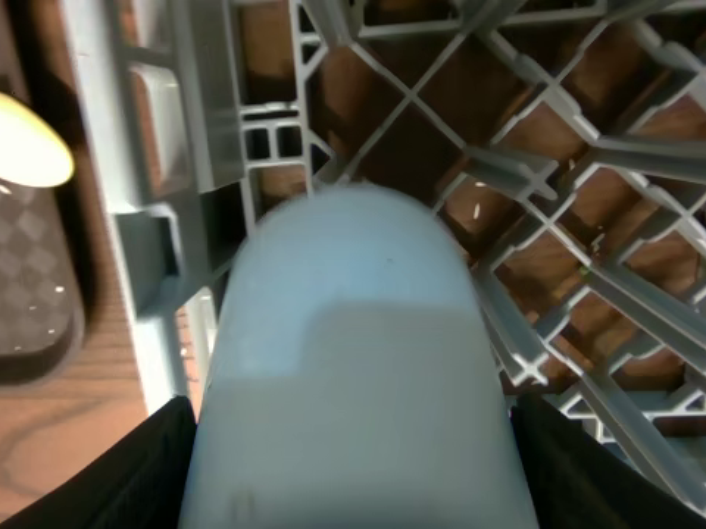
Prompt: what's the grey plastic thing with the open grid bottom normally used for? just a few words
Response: draining and drying dishes

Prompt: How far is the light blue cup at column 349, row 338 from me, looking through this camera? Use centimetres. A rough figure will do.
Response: 8 centimeters

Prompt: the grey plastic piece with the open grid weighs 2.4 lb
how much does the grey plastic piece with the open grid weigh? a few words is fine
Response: 2.4 lb

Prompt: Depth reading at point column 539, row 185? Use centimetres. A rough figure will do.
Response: 12 centimeters

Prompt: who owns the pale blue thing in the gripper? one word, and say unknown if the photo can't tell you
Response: unknown

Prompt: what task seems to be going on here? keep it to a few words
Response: moving a cup at a dish rack

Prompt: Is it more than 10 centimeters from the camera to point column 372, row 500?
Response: no

